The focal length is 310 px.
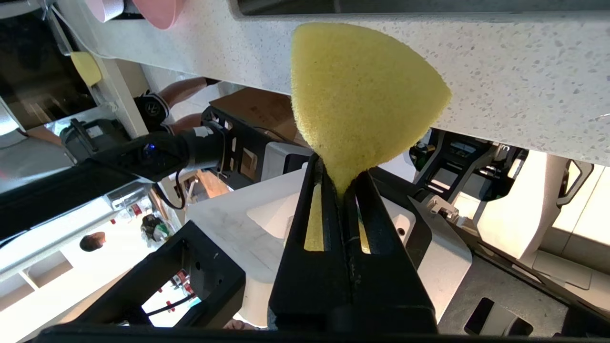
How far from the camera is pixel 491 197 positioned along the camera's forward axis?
39.50 inches

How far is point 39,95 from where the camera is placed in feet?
3.702

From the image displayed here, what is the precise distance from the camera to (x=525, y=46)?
0.221 m

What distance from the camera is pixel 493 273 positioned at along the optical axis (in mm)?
347

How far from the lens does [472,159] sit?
91.4cm

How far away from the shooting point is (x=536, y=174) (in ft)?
2.848

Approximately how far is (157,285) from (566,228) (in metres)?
1.295

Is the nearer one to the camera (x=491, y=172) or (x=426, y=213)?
(x=426, y=213)

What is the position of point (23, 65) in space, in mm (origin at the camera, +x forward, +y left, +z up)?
(1066, 1004, 376)

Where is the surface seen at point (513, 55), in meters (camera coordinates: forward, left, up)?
(0.229, -0.154, 0.088)

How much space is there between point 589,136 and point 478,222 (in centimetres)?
96.9

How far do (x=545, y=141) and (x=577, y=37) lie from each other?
78 mm

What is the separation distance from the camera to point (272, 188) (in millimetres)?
388

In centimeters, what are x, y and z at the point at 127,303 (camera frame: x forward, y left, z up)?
(27.6, 16.4, -12.0)

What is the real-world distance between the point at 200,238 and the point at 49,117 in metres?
1.297

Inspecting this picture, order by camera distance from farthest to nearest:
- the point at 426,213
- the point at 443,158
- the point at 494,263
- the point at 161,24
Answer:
the point at 443,158
the point at 161,24
the point at 426,213
the point at 494,263

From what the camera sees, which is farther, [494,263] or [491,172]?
[491,172]

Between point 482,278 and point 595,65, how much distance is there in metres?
0.250

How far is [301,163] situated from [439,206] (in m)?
0.247

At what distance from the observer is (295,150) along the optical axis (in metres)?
0.517

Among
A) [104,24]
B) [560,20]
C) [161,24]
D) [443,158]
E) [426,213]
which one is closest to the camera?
[560,20]

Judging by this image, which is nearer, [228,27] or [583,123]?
[583,123]

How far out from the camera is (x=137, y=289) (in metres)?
0.280
